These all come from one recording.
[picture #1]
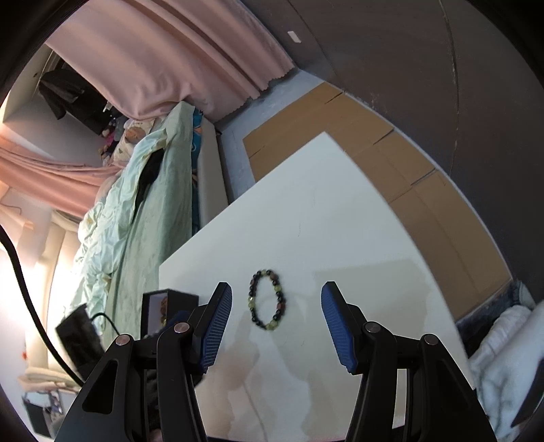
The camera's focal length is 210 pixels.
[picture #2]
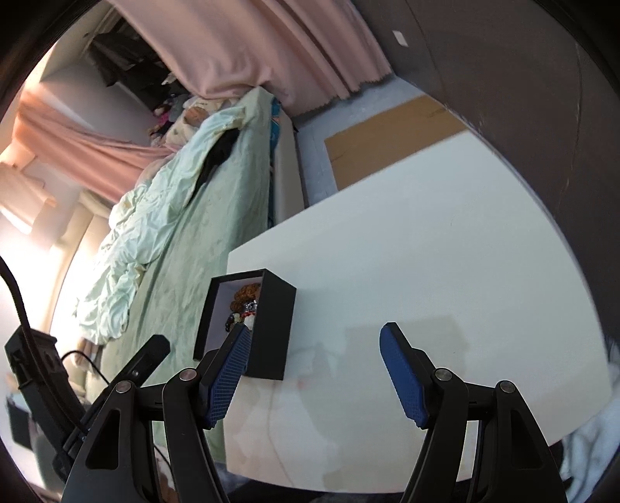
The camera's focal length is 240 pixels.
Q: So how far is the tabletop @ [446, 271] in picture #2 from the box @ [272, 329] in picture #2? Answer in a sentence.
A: The distance separating the tabletop @ [446, 271] in picture #2 and the box @ [272, 329] in picture #2 is roughly 7.3 inches.
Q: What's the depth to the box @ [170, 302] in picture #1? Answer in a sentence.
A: The distance between the lens and the box @ [170, 302] in picture #1 is 10.5 inches.
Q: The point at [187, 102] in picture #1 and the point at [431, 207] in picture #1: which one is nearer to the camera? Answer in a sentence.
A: Of the two, the point at [187, 102] in picture #1 and the point at [431, 207] in picture #1, the one nearest the camera is the point at [431, 207] in picture #1.
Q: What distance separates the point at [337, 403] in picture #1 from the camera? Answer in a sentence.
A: Looking through the camera, the point at [337, 403] in picture #1 is about 5.8 inches away.
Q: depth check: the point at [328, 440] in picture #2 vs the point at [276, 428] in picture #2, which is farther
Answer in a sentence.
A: Of the point at [328, 440] in picture #2 and the point at [276, 428] in picture #2, the more remote from the camera is the point at [276, 428] in picture #2.
